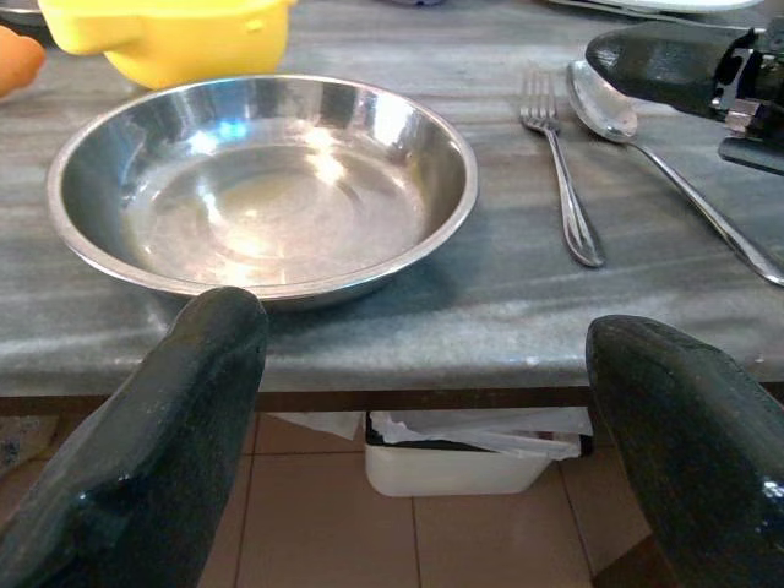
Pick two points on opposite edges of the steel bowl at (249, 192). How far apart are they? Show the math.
True size ≈ 15.2 cm
Edges: (48, 192), (477, 192)
Apparent size = 477 - 48 = 429 px
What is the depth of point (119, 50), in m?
0.237
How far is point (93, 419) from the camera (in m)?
0.062
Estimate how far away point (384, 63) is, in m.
0.341
